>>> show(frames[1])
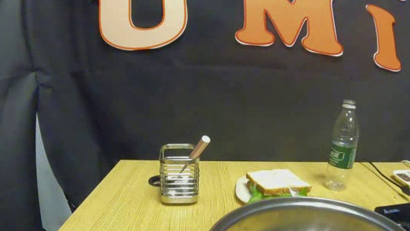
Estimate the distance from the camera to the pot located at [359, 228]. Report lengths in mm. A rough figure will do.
Approx. 266mm.
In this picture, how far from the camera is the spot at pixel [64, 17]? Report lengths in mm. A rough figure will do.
Approx. 674mm.
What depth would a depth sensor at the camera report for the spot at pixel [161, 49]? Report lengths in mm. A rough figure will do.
Approx. 719mm.
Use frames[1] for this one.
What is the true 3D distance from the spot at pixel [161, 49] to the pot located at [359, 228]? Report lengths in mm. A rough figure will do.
Approx. 706mm.
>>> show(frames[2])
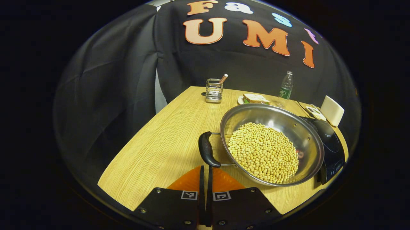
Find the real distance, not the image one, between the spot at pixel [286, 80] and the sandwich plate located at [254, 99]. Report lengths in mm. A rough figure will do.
Approx. 225mm.
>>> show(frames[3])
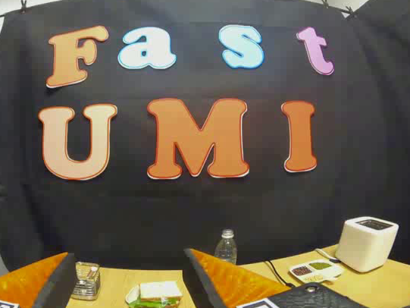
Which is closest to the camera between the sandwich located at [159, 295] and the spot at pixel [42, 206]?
The sandwich located at [159, 295].
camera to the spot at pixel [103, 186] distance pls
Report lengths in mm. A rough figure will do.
Approx. 797mm.
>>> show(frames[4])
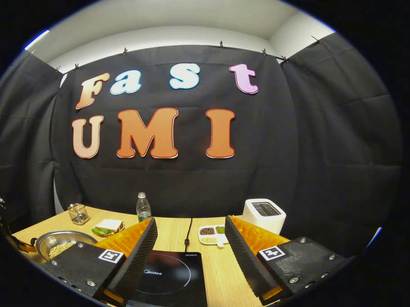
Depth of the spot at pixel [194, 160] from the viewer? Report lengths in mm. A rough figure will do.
Approx. 778mm.
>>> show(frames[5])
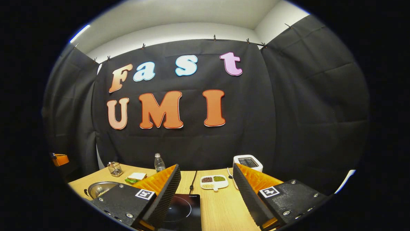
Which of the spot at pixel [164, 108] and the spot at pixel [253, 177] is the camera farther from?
The spot at pixel [164, 108].
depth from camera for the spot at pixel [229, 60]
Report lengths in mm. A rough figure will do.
Approx. 876mm.
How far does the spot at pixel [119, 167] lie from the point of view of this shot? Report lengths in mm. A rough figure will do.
Approx. 548mm.
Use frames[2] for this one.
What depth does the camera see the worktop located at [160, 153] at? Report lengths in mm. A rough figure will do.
Approx. 209mm.
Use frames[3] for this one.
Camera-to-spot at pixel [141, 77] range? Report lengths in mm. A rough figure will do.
Approx. 837mm.
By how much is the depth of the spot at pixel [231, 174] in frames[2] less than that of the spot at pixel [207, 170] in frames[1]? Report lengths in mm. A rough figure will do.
419mm.
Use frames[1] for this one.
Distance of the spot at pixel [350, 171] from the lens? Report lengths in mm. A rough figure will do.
Approx. 480mm.
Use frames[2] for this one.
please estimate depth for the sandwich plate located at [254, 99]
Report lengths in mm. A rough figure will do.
Approx. 405mm.
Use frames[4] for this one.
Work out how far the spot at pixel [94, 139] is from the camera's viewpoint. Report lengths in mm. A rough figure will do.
Approx. 704mm.
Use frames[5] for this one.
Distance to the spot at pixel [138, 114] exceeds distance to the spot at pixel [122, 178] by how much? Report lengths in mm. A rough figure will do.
Approx. 307mm.
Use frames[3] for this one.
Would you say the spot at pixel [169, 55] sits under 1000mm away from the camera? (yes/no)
Yes.
